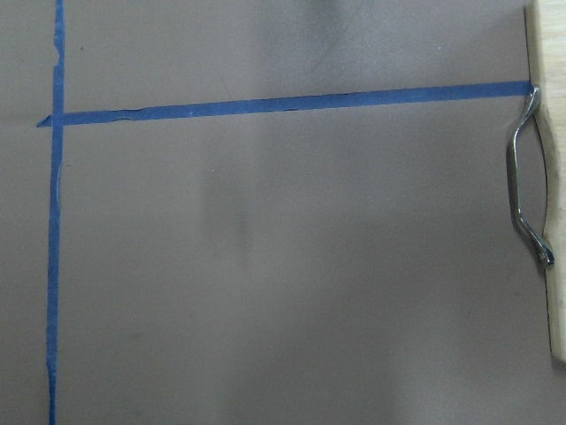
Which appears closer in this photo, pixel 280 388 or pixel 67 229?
pixel 280 388

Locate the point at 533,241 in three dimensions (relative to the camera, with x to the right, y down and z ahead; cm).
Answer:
(16.4, 2.0, 26.9)

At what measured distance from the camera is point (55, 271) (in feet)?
1.069

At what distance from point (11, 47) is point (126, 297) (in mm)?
236

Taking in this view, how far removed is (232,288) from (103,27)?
0.774 ft

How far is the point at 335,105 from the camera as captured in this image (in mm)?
300

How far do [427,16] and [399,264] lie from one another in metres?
0.178

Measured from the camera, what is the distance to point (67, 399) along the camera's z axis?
1.041 feet

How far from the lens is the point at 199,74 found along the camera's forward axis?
12.50 inches

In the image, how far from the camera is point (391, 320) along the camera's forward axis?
0.284m

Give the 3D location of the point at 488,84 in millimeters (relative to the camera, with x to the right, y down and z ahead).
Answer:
(142, -88, 284)

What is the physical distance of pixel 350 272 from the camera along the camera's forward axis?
0.953 feet

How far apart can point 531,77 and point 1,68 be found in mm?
415

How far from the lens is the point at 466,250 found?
0.279 m

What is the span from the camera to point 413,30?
294 millimetres

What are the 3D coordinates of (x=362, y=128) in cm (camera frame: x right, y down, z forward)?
(5.6, -5.9, 29.6)

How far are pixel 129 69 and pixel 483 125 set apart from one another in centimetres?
27.0

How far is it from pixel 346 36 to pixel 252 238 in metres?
0.164

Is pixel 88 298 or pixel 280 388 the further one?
pixel 88 298

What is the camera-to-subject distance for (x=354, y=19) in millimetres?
302

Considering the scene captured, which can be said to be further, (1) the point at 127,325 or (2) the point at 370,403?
(1) the point at 127,325
